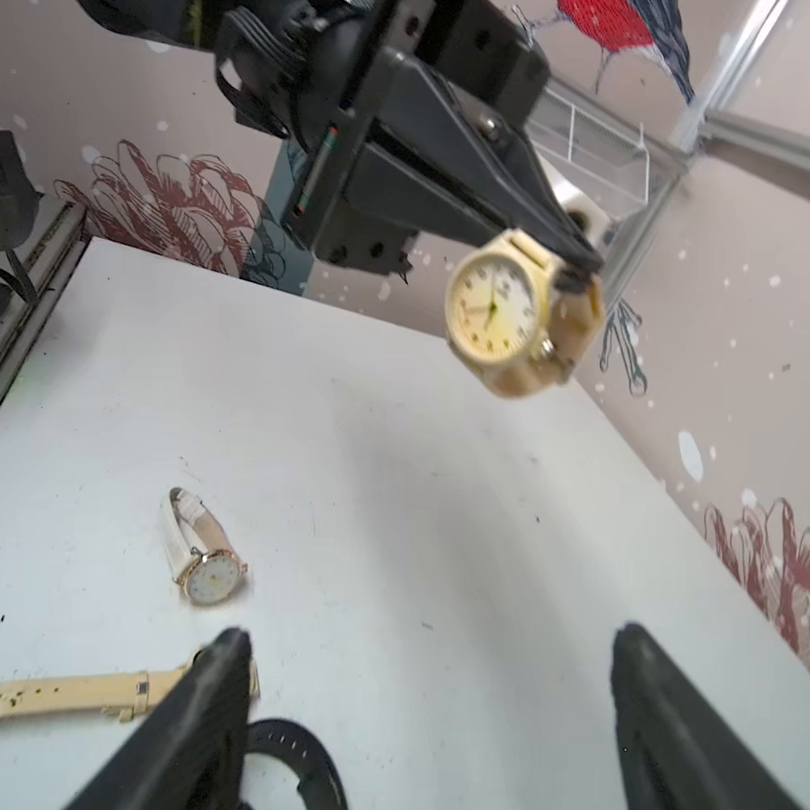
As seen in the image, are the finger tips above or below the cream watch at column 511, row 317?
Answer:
below
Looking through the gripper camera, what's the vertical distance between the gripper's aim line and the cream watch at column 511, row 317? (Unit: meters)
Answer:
up 0.024 meters
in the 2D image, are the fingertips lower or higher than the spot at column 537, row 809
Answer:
higher
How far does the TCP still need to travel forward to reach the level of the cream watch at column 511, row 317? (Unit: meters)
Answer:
around 0.080 meters
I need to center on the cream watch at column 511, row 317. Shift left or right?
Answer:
right
